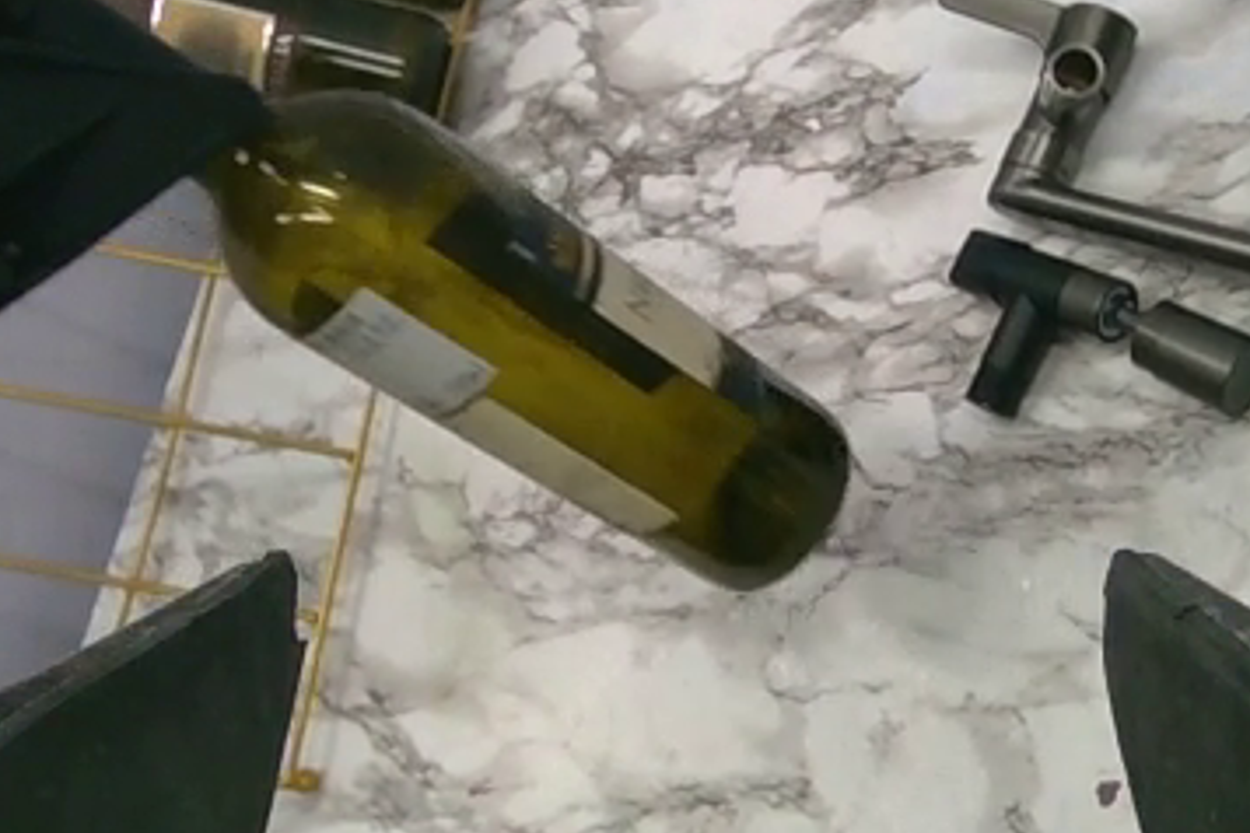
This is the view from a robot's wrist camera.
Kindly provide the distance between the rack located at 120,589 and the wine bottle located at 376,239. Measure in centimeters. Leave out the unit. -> 56.5
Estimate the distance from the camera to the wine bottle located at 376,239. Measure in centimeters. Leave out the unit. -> 36.5
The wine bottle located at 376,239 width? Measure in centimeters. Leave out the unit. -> 7.0
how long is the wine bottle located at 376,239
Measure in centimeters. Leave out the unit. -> 20.9
